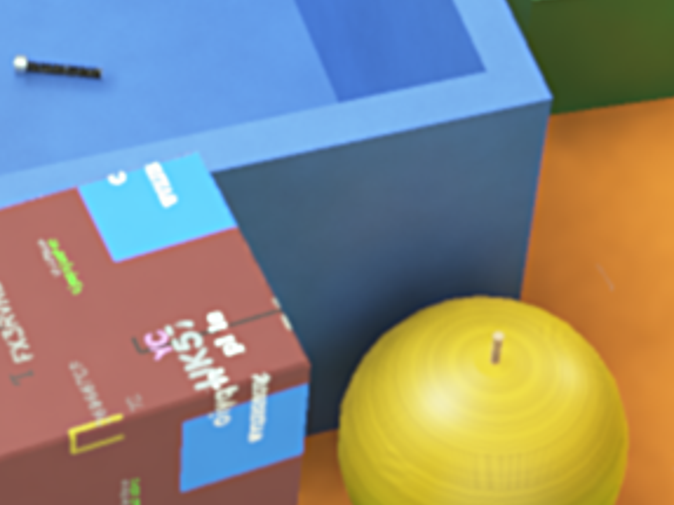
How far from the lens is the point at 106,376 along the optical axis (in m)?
0.757

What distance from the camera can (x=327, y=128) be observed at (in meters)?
0.914

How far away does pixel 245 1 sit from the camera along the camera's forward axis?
1098mm

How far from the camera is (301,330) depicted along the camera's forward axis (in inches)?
38.02

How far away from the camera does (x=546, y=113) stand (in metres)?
0.929

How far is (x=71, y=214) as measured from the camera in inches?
30.81
